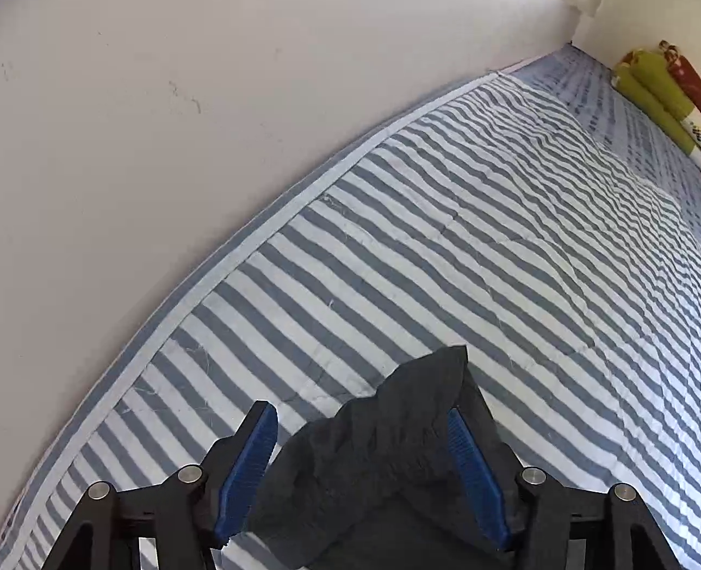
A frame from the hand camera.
[request] How far does the point at (270, 526) lie from the point of view of this shot?
[reply] 14.3 cm
[request] Check whether the distance from the camera to the point at (227, 493) is below 4 cm. Answer yes or no.
[reply] No
[request] I'm trying to figure out if the point at (612, 258) or the point at (573, 409) is closer to the camera. Which?
[reply] The point at (573, 409)
[request] Estimate the camera's range to the point at (591, 389).
[reply] 18.2 cm
[request] Estimate the camera's range to the point at (165, 494).
[reply] 5.8 cm
[request] I want to know how far the point at (636, 435) is from the camera.
[reply] 16.4 cm
[request] need distance the point at (227, 493) to the point at (270, 526)
[reply] 11.6 cm
